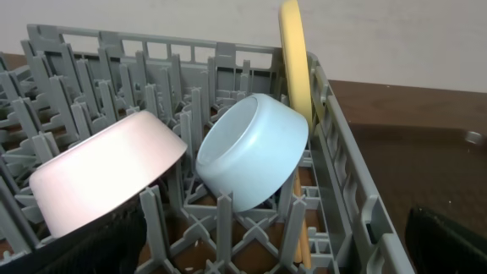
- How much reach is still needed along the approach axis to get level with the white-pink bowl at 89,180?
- 0.078 m
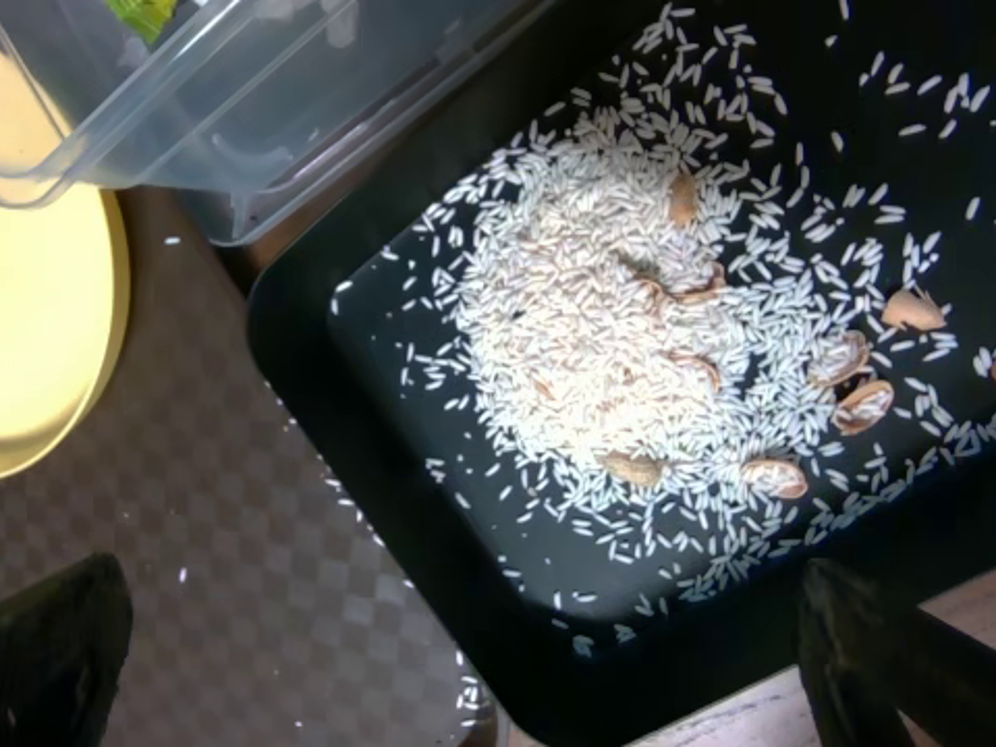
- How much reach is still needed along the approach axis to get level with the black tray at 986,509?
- 0.083 m
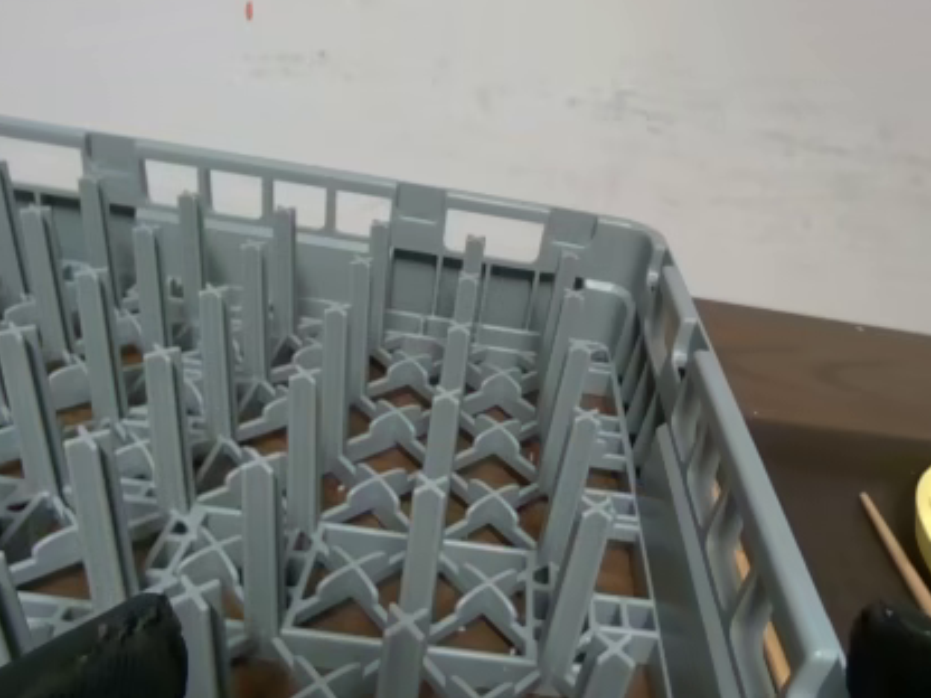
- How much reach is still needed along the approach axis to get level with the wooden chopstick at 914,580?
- 0.198 m
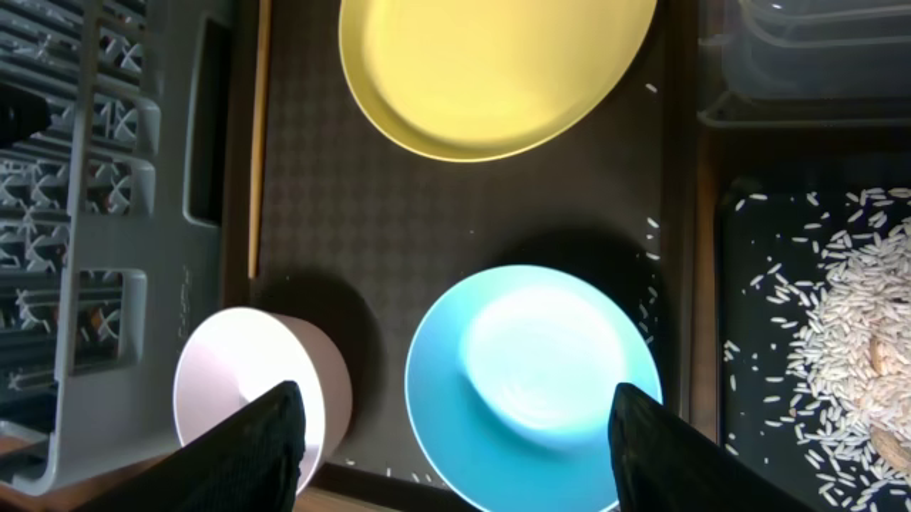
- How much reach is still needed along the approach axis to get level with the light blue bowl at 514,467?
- 0.104 m
